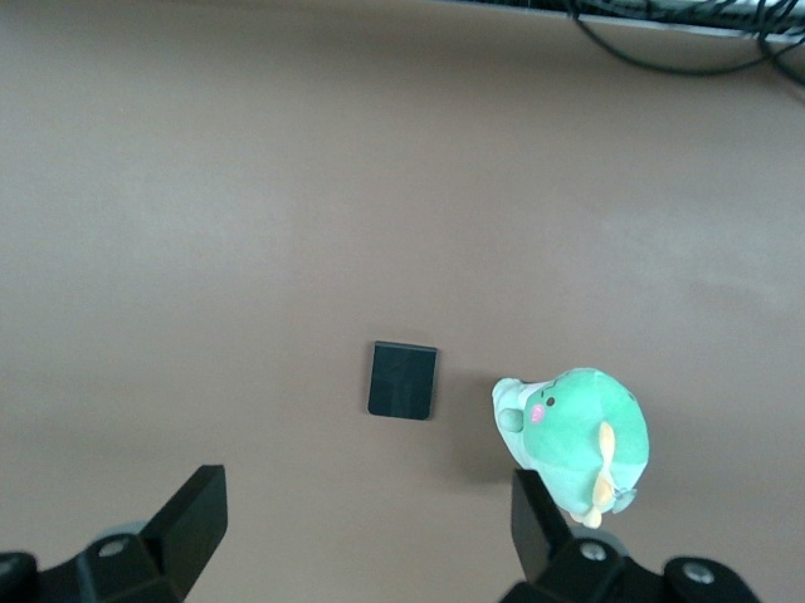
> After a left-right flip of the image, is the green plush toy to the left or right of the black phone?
Left.
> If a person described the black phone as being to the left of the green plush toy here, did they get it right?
Yes.
